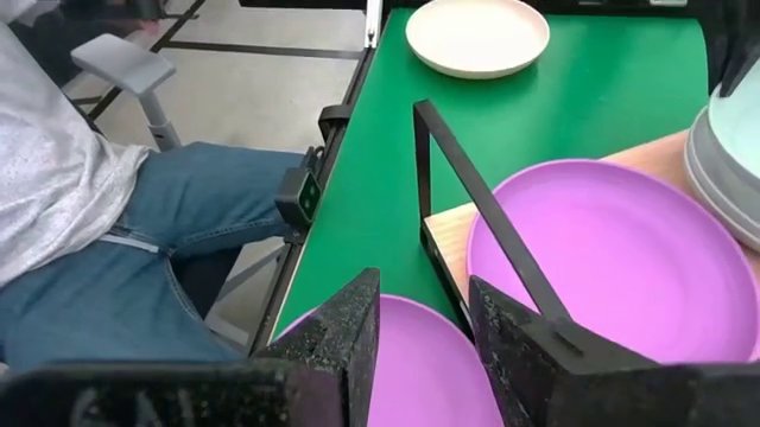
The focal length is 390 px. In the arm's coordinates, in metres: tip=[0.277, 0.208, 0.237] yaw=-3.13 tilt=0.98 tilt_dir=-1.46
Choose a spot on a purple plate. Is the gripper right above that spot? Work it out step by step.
Purple plate: at (643, 261)
Where the gripper would land: (436, 408)
Gap right in the picture ≈ 0.174 m
Gap up in the picture ≈ 0.100 m
Picture right, in the arm's axes = (cos(yaw), sin(yaw)) = (cos(-3.13), sin(-3.13)) = (-1.000, -0.012)
Picture up, in the arm's axes = (-sin(yaw), cos(yaw)) = (0.012, -1.000)
Move = gap right × picture right + gap up × picture up = 0.174 × (-1.000, -0.012) + 0.100 × (0.012, -1.000) = (-0.173, -0.102) m
New position = tip + move = (0.277, 0.208) + (-0.173, -0.102) = (0.104, 0.106) m
Length of the move = √((-0.173)² + (-0.102)²) = 0.201 m
Lined up (within 0.02 m)? 0.201 ≥ 0.02, so no
